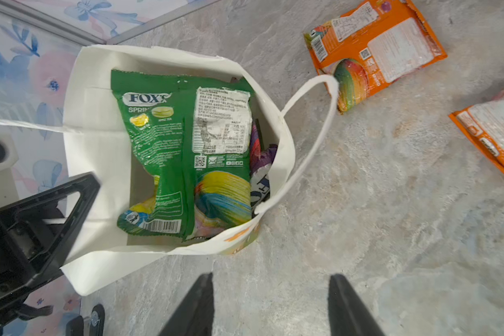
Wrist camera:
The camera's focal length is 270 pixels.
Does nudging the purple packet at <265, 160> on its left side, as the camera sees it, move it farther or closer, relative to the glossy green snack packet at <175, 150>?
farther
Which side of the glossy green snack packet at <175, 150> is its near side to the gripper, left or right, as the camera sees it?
right
